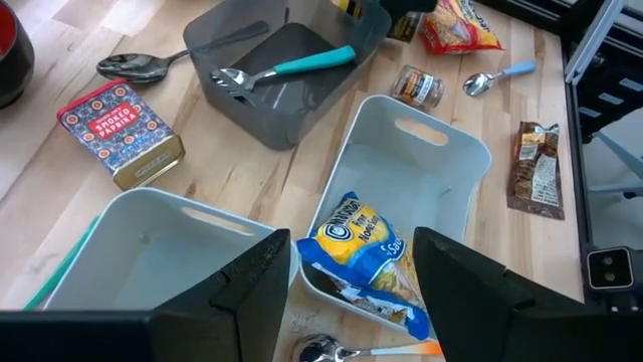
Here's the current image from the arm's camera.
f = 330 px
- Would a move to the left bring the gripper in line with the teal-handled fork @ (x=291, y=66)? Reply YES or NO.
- YES
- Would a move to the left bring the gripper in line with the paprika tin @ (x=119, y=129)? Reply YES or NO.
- YES
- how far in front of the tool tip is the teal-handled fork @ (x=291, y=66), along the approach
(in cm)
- Around 31.3 cm
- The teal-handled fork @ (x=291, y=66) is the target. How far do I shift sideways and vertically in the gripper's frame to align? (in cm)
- 5.0 cm left, then 5.5 cm up
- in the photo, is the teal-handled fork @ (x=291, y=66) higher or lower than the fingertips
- Higher
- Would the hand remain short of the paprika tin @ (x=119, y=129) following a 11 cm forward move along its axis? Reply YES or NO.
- YES
